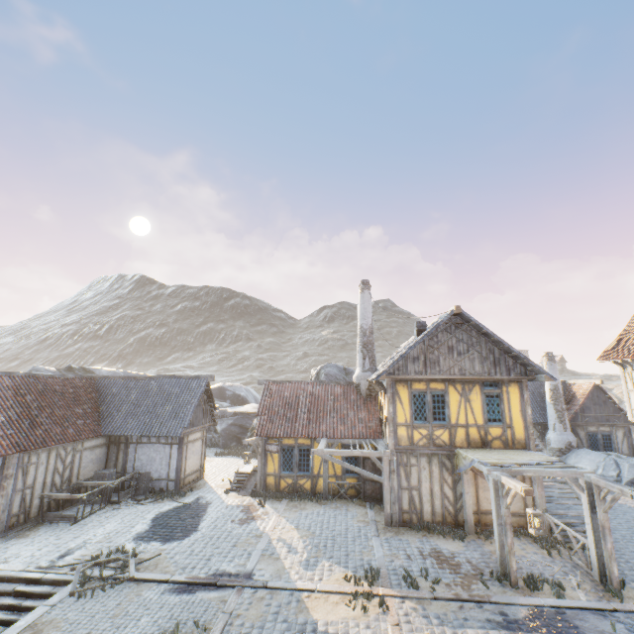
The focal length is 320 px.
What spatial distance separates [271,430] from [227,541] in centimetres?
578

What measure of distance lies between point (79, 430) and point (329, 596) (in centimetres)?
1396

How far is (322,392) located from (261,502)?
644 centimetres

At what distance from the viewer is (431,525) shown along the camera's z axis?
41.5ft

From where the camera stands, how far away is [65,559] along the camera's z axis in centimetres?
1031

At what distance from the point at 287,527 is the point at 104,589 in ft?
20.4

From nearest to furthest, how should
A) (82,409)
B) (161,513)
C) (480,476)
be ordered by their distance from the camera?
(480,476)
(161,513)
(82,409)

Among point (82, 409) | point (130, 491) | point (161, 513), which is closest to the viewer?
point (161, 513)

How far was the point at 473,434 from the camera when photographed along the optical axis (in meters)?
13.3

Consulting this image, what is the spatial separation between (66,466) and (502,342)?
2012cm

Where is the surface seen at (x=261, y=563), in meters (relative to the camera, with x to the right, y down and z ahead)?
(-1.80, 7.91, 10.18)

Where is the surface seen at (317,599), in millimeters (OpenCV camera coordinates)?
(13, 7556, 8469)

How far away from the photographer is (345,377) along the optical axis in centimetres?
2672

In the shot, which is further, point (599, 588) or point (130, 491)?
point (130, 491)

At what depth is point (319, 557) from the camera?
10555 millimetres

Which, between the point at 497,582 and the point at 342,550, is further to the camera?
the point at 342,550

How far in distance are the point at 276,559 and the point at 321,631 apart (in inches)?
134

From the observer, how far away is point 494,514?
9.95m

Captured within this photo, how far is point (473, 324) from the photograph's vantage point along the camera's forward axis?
13633mm

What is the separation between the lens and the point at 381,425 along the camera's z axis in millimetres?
16109

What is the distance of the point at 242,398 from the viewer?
39.8 metres

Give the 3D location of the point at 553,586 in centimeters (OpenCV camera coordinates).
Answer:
(659, 753, 884)

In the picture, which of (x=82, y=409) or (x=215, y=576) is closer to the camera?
(x=215, y=576)
